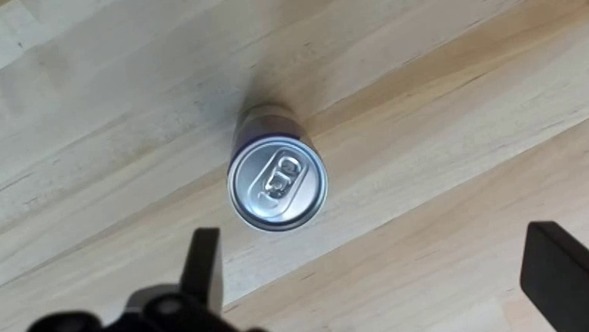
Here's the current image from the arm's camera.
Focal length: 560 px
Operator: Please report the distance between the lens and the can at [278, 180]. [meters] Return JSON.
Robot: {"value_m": 0.28}
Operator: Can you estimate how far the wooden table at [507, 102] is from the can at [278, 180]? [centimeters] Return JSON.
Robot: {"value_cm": 22}
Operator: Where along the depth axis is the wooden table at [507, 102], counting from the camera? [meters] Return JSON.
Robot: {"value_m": 0.42}
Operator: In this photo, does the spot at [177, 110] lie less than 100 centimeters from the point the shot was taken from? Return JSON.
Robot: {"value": true}
